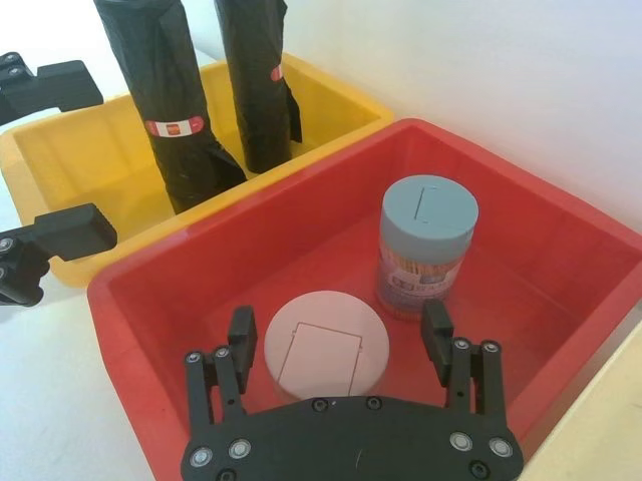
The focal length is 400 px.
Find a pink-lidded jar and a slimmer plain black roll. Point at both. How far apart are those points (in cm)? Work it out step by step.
Pink-lidded jar: at (325, 346), depth ~ 15.2 cm
Slimmer plain black roll: at (257, 80), depth ~ 27.6 cm
Offset in the image plane ~ 16.0 cm
Depth offset = 27.6 - 15.2 = 12.4 cm
Distance = sqrt(offset in the image plane**2 + depth offset**2) = sqrt(16.0**2 + 12.4**2) = 20.2 cm
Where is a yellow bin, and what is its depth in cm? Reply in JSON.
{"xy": [100, 151], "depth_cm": 31.9}
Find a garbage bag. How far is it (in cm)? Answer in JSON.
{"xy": [161, 90], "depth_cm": 21.3}
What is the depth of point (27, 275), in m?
0.120
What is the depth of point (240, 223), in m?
0.226
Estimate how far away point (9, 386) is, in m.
0.234
